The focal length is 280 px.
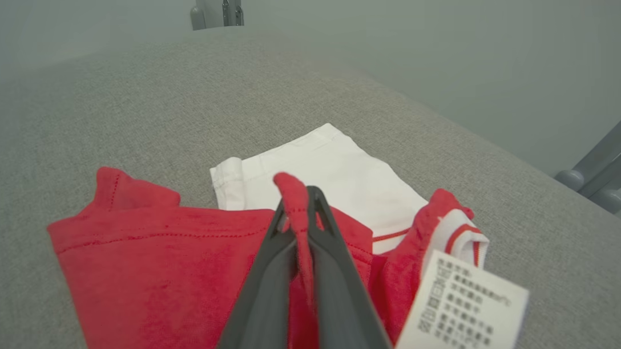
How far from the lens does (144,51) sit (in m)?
0.353

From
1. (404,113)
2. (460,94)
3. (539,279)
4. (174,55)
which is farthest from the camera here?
(460,94)

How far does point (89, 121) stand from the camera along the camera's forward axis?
0.785ft

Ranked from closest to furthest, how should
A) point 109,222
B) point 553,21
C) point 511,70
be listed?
1. point 109,222
2. point 553,21
3. point 511,70

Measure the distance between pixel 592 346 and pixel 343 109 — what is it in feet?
0.805

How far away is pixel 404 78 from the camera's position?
2.058ft

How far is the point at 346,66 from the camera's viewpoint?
393 millimetres

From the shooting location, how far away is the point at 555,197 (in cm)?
25.4

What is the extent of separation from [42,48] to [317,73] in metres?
0.730

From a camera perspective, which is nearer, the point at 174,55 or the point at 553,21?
the point at 174,55

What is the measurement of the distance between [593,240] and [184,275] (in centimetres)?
28.7

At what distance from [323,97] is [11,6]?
752mm

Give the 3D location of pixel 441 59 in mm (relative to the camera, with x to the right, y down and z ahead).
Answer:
(254, -224, 559)

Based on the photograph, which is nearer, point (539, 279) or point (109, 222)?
point (109, 222)

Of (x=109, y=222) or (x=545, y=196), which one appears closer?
(x=109, y=222)

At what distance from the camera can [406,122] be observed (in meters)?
0.296

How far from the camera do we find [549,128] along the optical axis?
0.494 m

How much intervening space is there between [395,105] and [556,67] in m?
0.327

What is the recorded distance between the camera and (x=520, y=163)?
0.957 ft

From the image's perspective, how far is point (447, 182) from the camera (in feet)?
0.768

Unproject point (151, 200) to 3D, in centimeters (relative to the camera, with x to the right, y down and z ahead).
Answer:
(-9.3, 1.5, 15.8)

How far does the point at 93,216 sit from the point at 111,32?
2.637ft

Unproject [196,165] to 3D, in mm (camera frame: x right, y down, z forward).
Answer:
(-88, -7, 212)
